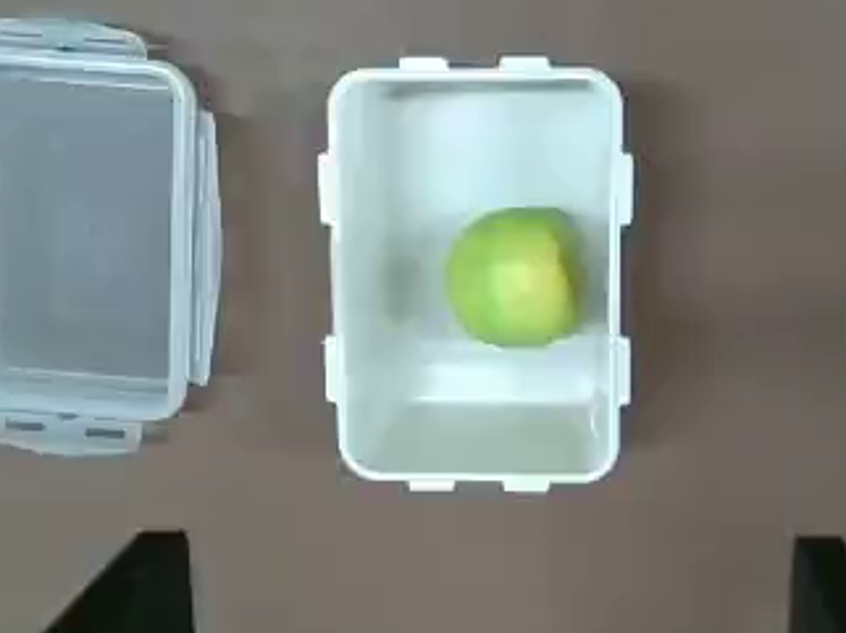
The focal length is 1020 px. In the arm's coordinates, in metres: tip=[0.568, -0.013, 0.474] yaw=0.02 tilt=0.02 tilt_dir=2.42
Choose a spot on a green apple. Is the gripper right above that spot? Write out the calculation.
Green apple: pixel (513, 284)
Going straight down, the gripper lands at: (559, 225)
Gap right in the picture ≈ -0.025 m
Gap up in the picture ≈ -0.030 m
Picture right, in the arm's axes = (cos(yaw), sin(yaw)) = (cos(0.02), sin(0.02)) = (1.000, 0.020)
Picture up, in the arm's axes = (-sin(yaw), cos(yaw)) = (-0.020, 1.000)
Move = gap right × picture right + gap up × picture up = -0.025 × (1.000, 0.020) + (-0.030) × (-0.020, 1.000) = (-0.024, -0.030) m
New position = tip + move = (0.568, -0.013) + (-0.024, -0.030) = (0.544, -0.043) m
Distance to move = √((-0.024)² + (-0.030)²) = 0.038 m
Lined up (within 0.02 m)? 0.038 ≥ 0.02, so no
